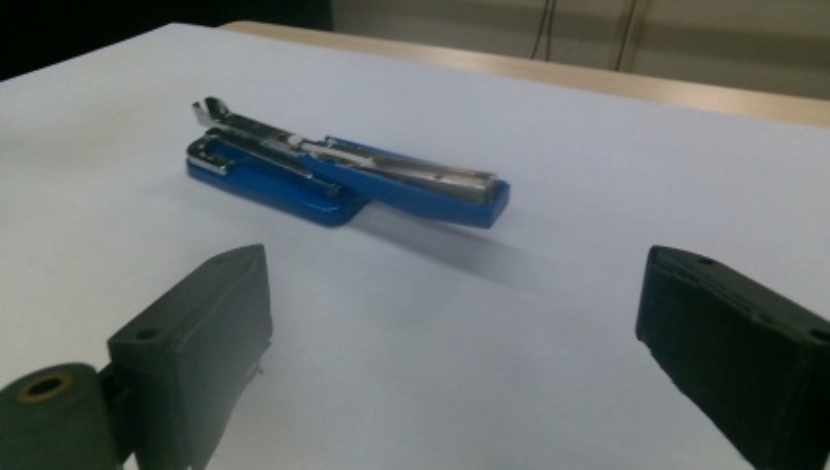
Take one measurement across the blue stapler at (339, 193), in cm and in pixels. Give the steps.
Real size ≈ 4.7 cm
Opposite edges: (331, 226), (353, 143)
Size in the image = sqrt((353 - 331)^2 + (226 - 143)^2) = 86 px
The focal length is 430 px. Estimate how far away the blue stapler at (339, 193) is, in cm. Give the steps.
Distance from the camera = focal length * real size / size in the image = 430 * 4.7 / 86 = 23.5 cm
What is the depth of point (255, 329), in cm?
8.6
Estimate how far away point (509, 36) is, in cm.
135.6
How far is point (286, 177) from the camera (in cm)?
24.7
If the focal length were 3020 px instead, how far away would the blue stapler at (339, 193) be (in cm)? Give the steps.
Distance from the camera = focal length * real size / size in the image = 3020 * 4.7 / 86 = 165.0 cm
